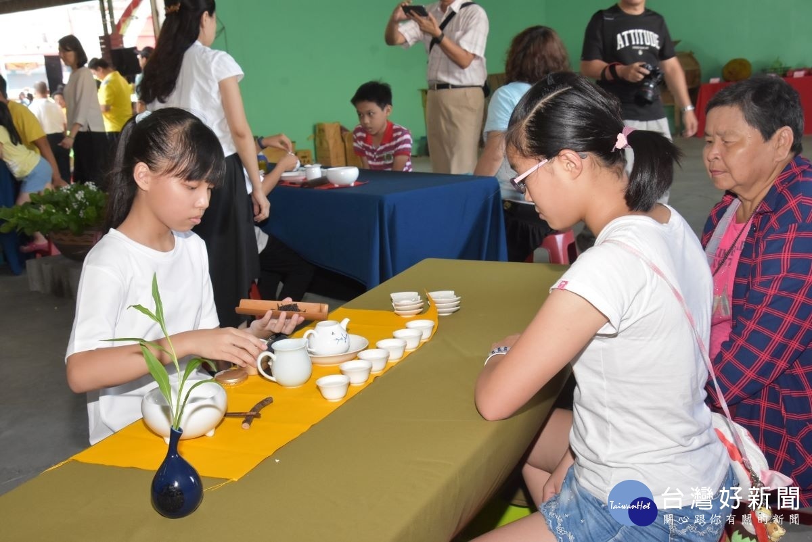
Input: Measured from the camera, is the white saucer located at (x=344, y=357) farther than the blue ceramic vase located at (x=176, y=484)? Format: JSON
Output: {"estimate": true}
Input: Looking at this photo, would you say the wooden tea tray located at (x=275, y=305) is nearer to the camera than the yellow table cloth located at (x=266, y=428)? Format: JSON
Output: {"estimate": false}
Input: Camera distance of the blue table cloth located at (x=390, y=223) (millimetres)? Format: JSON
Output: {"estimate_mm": 3710}
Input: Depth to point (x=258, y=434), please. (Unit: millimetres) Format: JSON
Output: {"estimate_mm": 1854}
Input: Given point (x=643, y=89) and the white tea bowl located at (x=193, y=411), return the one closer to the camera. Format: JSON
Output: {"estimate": "white tea bowl located at (x=193, y=411)"}
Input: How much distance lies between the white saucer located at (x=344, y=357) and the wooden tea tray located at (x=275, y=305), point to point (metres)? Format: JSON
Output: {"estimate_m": 0.20}
